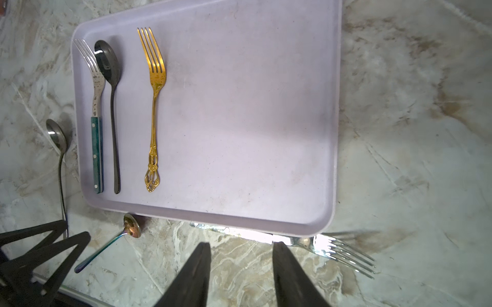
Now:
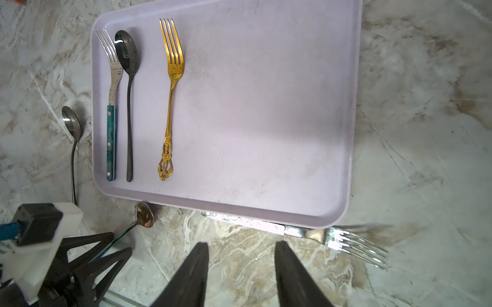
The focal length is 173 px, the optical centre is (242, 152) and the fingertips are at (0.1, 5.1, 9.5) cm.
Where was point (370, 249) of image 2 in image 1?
[358, 256]
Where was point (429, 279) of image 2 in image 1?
[418, 284]
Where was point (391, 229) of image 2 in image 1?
[379, 235]
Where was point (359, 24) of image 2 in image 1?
[339, 28]
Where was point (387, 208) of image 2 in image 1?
[374, 214]
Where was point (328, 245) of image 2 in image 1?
[317, 252]
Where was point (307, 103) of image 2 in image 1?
[291, 109]
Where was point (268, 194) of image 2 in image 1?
[255, 203]
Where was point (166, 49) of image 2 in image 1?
[147, 58]
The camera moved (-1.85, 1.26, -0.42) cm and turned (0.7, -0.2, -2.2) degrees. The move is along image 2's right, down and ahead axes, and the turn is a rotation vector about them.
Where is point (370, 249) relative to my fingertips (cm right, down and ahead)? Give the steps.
Match in image 1: (358, 256)
Lens distortion: small, but non-square pixels can throw off triangulation
Depth ≈ 19.4 cm
Right of the camera ≈ 14.4 cm
Down from the camera ≈ 10.3 cm
Offset = (right, down, depth) − fingertips = (14.4, 10.3, 19.4) − (0.1, 5.1, 9.5) = (14.3, 5.2, 9.9) cm
Between the fingers? no
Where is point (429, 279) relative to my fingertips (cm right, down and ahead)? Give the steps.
Match in image 1: (418, 284)
Lens distortion: small
Without the rotation = (418, 284) rotated by (-0.7, 0.2, 2.2) degrees = (416, 295)
Parallax in y = 295 − 279 = 16 px
Pixels from centre = 295 − 152 = 143 px
Depth = (focal length × move down − pixels from centre × move ahead) ÷ parallax = (173 × 1.26 − 143 × (-0.42)) ÷ 16 = (217.98 − (-60.06)) ÷ 16 = 278.04 ÷ 16 = 17.4 cm
Right of the camera ≈ 18.9 cm
Down from the camera ≈ 12.0 cm
Offset = (right, down, depth) − fingertips = (18.9, 12.0, 17.4) − (0.1, 5.1, 9.5) = (18.8, 6.9, 7.9) cm
Between the fingers? no
